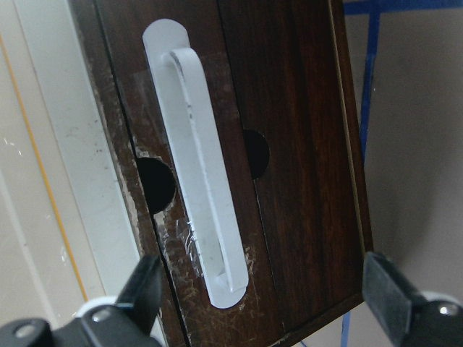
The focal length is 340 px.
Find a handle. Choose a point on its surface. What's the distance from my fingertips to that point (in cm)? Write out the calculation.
Where the fingertips would meet: at (261, 254), depth: about 15.9 cm
Handle: at (176, 66), depth: about 19.2 cm
Ahead = object depth - fingertip depth = 19.2 - 15.9 = 3.3 cm
Right of the fingertips: about -4.6 cm
Down from the fingertips: about -9.9 cm
Straight-line distance = sqrt(ahead^2 + right^2 + down^2) = sqrt(3.3^2 + (-4.6)^2 + (-9.9)^2) = 11.4 cm
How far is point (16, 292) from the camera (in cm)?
19.9
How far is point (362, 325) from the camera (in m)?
0.380
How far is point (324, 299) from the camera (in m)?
0.302
